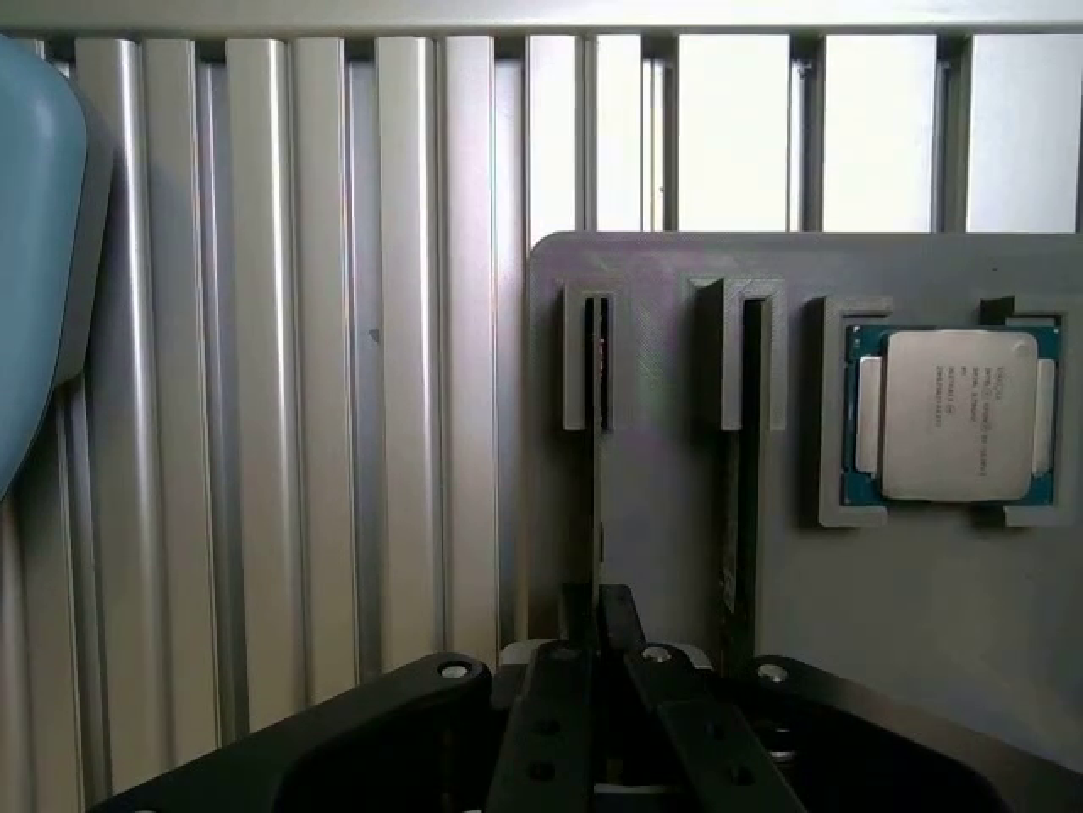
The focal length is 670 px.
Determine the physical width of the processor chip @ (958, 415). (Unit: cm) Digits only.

5.1

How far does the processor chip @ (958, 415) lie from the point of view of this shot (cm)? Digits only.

16.2

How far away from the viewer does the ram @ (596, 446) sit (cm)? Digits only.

15.5

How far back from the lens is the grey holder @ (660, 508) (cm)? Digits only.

17.8

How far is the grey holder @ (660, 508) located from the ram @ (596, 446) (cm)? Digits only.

3.5

